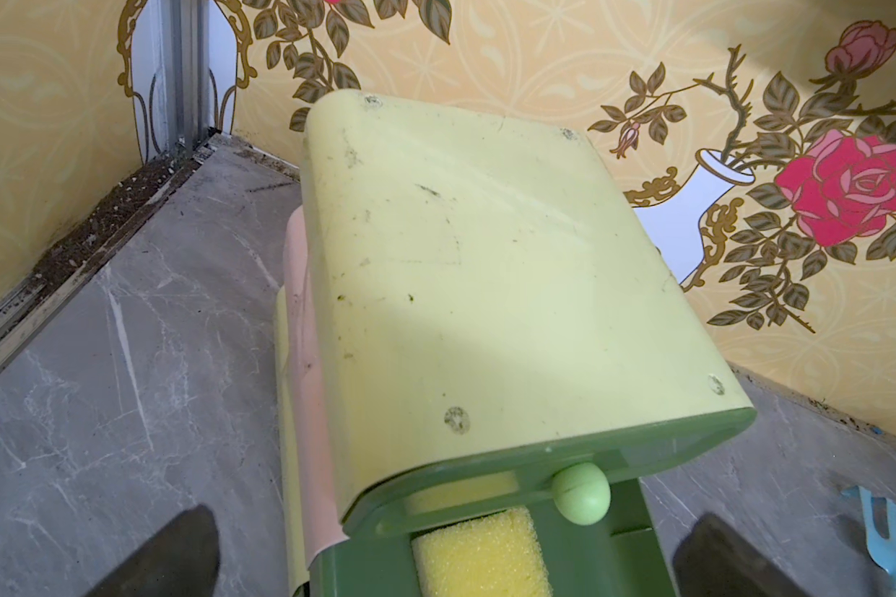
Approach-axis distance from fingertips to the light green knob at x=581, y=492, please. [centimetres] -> 7.5
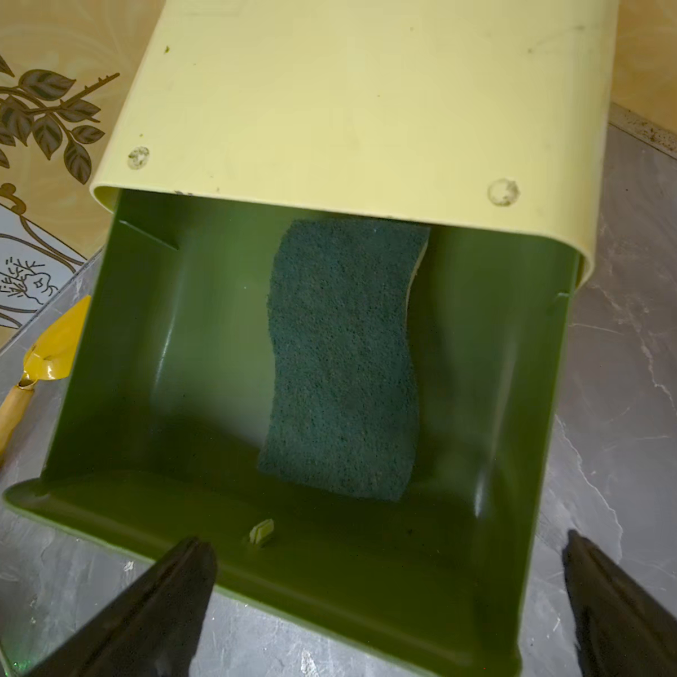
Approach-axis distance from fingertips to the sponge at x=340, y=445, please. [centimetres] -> 7.0
